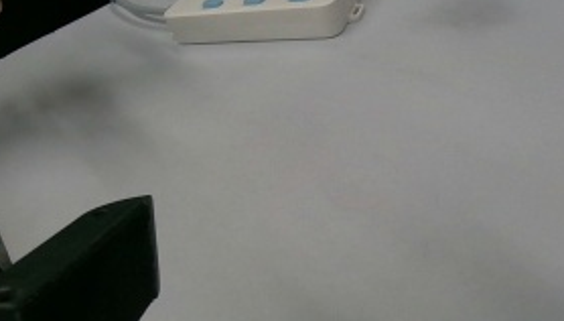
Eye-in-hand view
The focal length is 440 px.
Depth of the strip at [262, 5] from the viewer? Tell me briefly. The depth of the strip at [262, 5] is 35.2 centimetres.
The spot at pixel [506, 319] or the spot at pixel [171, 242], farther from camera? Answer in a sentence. Out of the spot at pixel [506, 319] and the spot at pixel [171, 242], the one further from the camera is the spot at pixel [171, 242].
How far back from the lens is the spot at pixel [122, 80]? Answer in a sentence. From the viewpoint of this photo, the spot at pixel [122, 80] is 39.9 centimetres away.
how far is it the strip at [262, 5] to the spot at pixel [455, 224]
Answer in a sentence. As the crow flies, the strip at [262, 5] to the spot at pixel [455, 224] is 23.7 centimetres.
